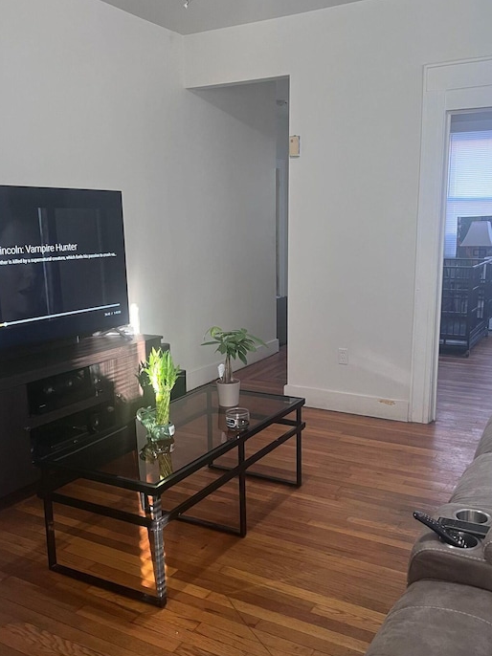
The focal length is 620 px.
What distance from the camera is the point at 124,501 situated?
291 centimetres

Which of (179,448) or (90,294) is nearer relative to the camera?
(179,448)

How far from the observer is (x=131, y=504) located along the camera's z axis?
2.85 meters

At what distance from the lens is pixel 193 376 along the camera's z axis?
4846 millimetres

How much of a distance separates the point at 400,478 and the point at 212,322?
233cm

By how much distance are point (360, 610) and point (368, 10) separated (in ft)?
11.1

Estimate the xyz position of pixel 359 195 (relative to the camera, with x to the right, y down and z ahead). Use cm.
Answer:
(73, -86, 401)

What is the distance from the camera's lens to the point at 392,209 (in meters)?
3.90

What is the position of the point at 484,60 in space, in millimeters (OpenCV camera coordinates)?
(1356, -1517, 3523)

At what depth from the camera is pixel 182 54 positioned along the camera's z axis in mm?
4474

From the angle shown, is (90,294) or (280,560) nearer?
(280,560)

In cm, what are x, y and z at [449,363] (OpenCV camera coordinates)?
(188, 33, 566)

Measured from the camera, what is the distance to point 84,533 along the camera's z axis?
105 inches

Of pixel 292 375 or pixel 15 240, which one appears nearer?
pixel 15 240

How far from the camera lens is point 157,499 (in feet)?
6.79

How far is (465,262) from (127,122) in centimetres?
373

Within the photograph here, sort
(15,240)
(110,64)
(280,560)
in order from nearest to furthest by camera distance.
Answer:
(280,560) < (15,240) < (110,64)

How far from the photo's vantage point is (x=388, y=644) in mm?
1252

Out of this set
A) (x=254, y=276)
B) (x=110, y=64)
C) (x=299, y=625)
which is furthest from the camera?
(x=254, y=276)

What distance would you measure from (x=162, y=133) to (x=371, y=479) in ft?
8.94

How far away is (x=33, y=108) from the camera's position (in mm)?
3339

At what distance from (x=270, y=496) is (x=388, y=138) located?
2323 mm

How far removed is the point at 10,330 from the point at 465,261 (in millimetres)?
4639
